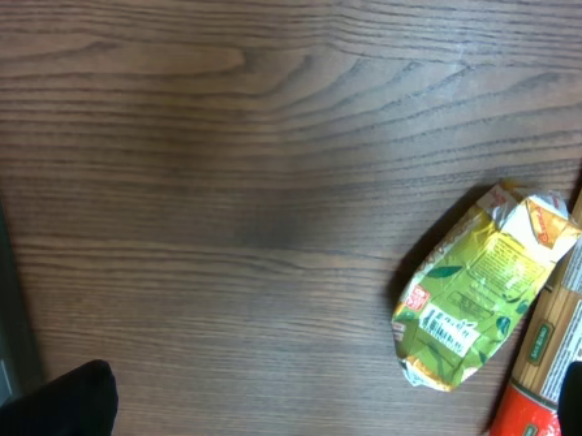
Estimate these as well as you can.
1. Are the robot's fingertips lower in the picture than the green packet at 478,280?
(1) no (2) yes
2
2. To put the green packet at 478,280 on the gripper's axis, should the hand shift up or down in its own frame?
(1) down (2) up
1
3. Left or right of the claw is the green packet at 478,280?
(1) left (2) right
2
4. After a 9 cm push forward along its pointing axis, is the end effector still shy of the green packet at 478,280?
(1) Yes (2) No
1
